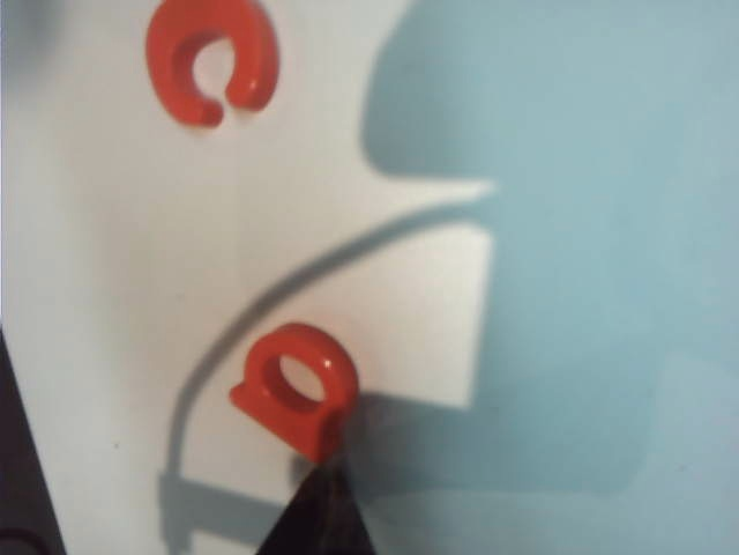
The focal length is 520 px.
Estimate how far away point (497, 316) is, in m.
0.09
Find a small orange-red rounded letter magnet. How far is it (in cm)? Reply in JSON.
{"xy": [308, 424], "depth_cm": 9.9}
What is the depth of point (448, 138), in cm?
8.3
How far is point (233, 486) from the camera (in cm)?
11.5
